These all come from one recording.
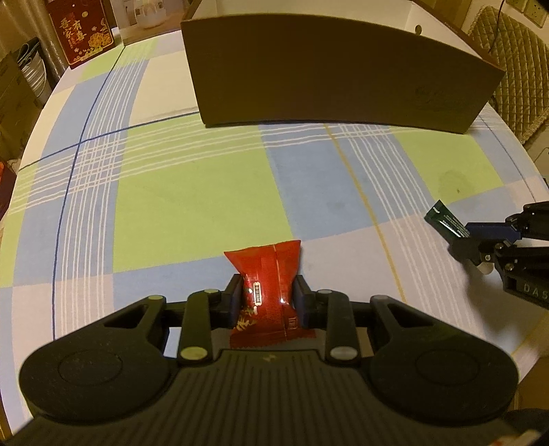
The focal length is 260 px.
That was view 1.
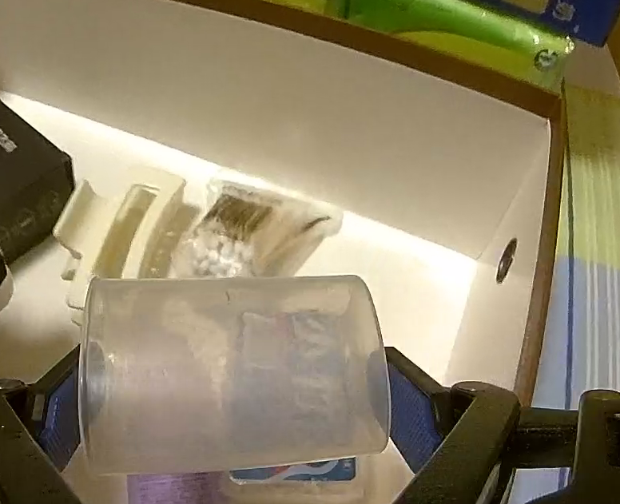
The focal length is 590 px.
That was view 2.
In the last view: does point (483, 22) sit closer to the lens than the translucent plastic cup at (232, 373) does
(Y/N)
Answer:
N
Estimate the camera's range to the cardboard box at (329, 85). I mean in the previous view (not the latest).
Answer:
The camera is 0.210 metres from the cardboard box at (329, 85).
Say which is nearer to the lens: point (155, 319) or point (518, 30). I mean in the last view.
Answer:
That's point (155, 319).
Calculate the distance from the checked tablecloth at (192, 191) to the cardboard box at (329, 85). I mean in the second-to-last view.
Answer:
Around 0.157 metres, point to point.
